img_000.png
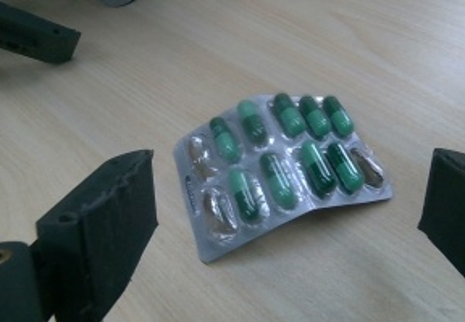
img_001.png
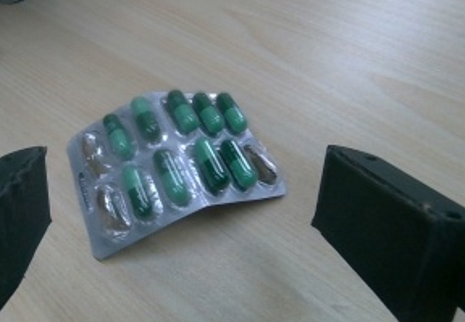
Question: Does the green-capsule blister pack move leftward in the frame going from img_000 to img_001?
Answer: yes

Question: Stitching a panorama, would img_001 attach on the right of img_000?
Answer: yes

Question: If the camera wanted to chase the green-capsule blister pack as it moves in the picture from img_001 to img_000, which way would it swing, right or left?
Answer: right

